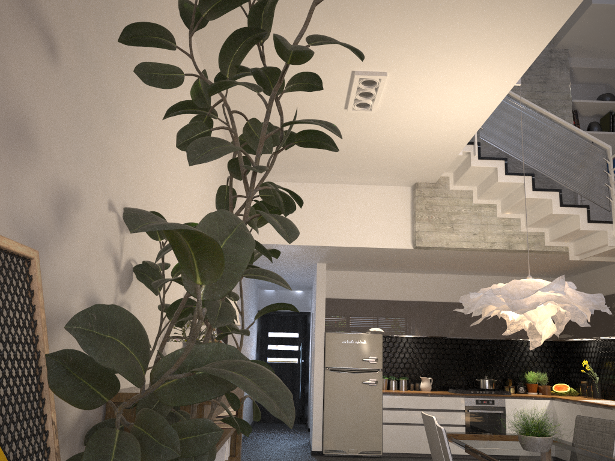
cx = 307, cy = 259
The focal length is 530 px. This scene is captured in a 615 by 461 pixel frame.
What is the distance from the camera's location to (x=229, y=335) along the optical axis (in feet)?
21.1

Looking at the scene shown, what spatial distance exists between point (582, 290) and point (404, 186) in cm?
347

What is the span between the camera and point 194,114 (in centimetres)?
387

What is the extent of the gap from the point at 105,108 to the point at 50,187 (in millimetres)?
581

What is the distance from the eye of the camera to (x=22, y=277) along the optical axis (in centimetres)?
152

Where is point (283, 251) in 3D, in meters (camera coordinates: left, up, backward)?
(0.32, 0.11, -7.14)

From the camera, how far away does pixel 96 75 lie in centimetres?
202

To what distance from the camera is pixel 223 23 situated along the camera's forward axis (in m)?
3.60

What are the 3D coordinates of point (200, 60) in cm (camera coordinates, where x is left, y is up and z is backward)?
(81, 151, -403)

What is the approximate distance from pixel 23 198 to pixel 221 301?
26.2 inches

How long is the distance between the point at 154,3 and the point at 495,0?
2.05m

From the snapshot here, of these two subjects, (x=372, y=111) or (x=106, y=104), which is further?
(x=372, y=111)

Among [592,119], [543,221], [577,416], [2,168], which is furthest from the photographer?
[592,119]

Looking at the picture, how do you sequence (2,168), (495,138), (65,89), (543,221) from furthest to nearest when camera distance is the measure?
(543,221) → (495,138) → (65,89) → (2,168)

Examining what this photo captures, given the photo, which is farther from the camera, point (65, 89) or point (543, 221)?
point (543, 221)

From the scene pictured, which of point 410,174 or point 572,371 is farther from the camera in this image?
point 572,371

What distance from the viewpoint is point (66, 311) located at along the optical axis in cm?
183

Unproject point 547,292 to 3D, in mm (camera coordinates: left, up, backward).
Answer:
(-1734, -233, -3843)

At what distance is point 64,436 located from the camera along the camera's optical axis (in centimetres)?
184

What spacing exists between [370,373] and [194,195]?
4.52 metres

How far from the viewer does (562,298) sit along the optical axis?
3.75 meters

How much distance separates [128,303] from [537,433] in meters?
3.02

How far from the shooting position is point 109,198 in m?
2.20
